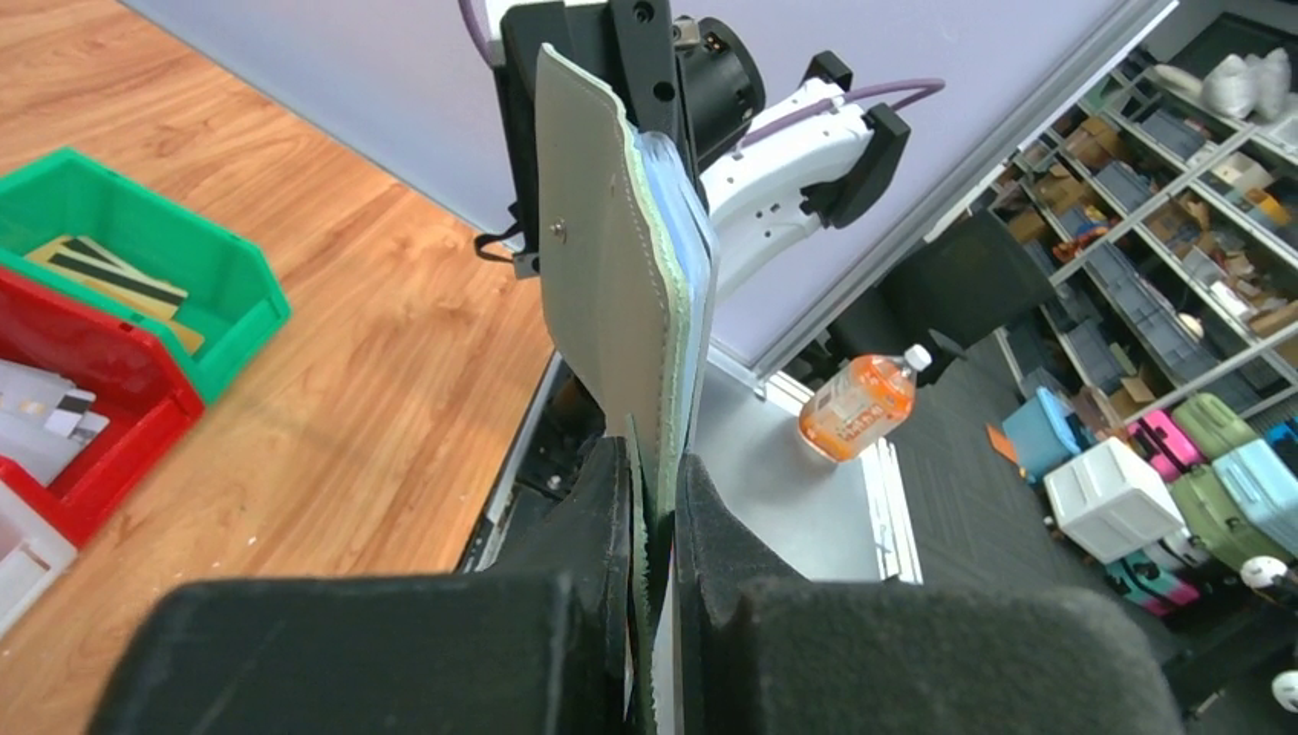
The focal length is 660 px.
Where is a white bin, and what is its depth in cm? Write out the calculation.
Pixel: (1110, 498)
Opposite edges: (1059, 528), (1158, 476)
Apparent span = √((1158 - 1059)² + (528 - 476)²) = 112 px
Physical span ≈ 53.4 cm
Distance from the camera = focal length · physical span / apparent span = 660 · 53.4 / 112 = 314.7 cm
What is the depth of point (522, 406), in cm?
68.6
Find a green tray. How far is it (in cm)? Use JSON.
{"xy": [65, 198], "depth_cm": 48.4}
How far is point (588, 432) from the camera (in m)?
0.680
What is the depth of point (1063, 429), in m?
3.803
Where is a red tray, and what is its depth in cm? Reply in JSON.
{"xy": [60, 337], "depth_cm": 41.9}
